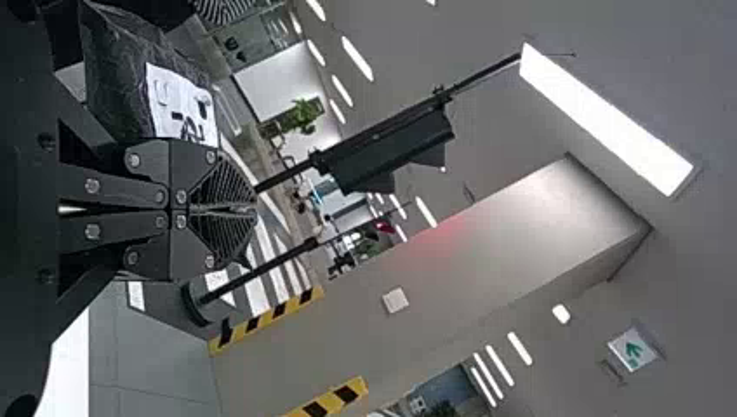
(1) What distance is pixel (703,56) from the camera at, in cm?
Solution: 150.5
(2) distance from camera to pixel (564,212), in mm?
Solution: 2348
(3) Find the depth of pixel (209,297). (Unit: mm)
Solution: 2490
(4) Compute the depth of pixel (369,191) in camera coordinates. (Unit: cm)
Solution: 215.5
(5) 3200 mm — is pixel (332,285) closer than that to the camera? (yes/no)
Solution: yes
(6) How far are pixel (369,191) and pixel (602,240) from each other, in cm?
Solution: 139.4
